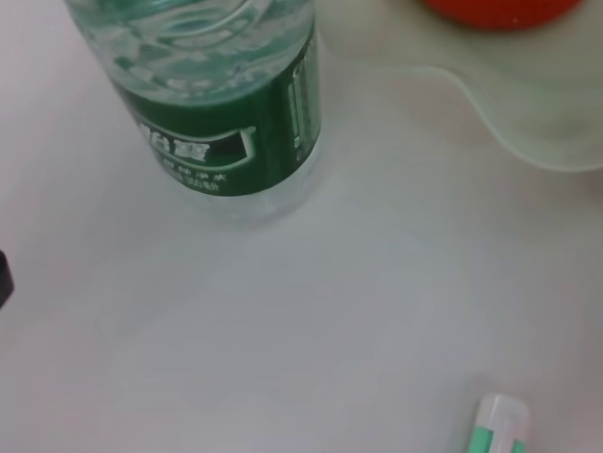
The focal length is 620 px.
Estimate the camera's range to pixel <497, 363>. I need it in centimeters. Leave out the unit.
20

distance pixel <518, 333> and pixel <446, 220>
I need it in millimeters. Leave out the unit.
46

